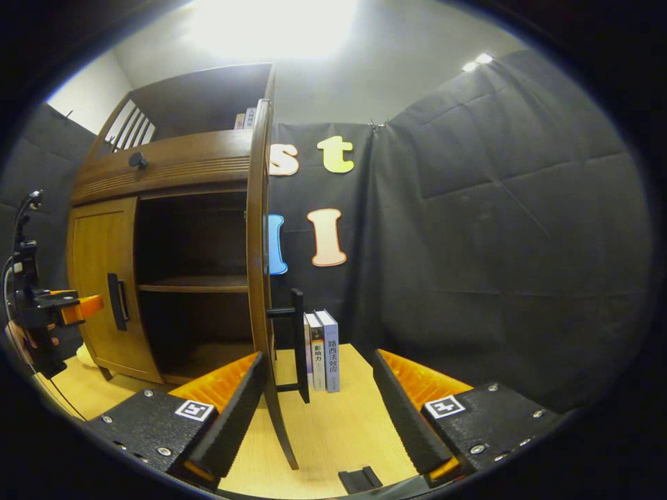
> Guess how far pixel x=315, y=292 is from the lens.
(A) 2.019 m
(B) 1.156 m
B
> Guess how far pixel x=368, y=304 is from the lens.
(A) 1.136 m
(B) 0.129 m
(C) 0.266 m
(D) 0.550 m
A
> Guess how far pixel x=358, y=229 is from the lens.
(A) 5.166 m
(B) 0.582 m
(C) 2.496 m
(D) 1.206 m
D
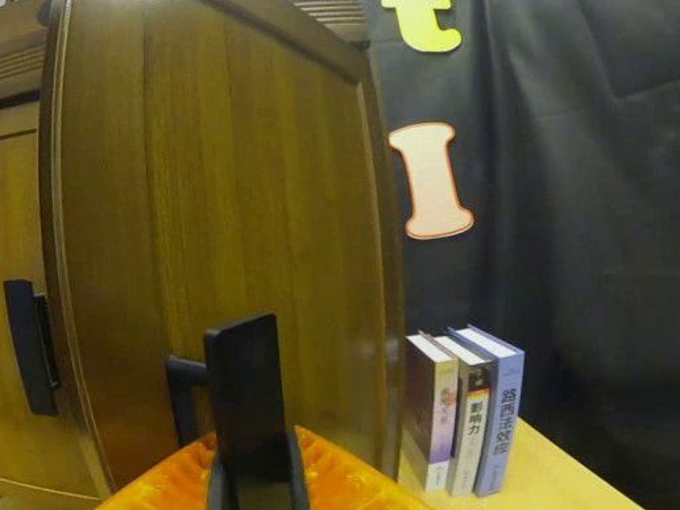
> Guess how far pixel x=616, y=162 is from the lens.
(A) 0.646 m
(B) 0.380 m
A
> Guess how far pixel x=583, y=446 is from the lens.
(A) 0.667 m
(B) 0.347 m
A
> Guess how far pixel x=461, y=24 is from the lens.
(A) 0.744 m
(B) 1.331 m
A
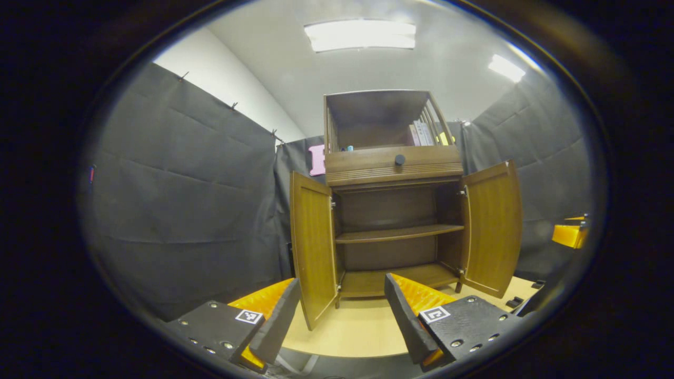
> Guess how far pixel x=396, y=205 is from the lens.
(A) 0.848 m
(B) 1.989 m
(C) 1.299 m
A
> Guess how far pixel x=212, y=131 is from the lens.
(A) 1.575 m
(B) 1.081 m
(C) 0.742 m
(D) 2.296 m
B
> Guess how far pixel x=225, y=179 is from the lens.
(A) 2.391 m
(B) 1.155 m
B
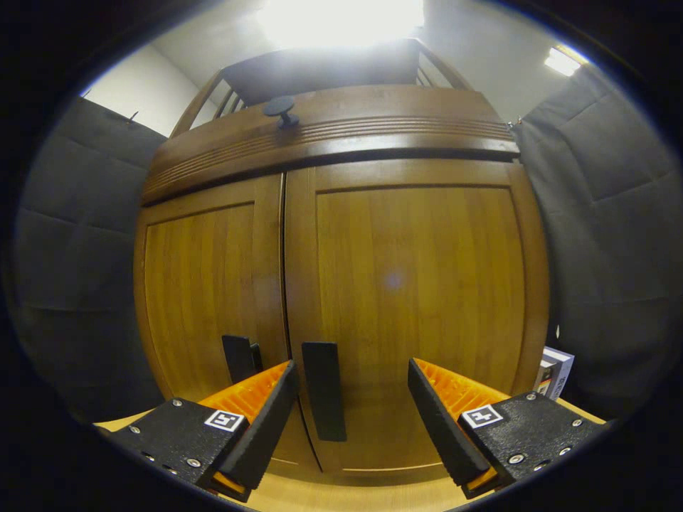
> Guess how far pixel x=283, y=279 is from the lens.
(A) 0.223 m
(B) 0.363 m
A
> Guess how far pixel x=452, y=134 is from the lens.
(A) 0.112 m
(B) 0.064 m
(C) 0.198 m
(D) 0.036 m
C
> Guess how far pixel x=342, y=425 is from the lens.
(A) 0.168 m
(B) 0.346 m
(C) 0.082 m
A
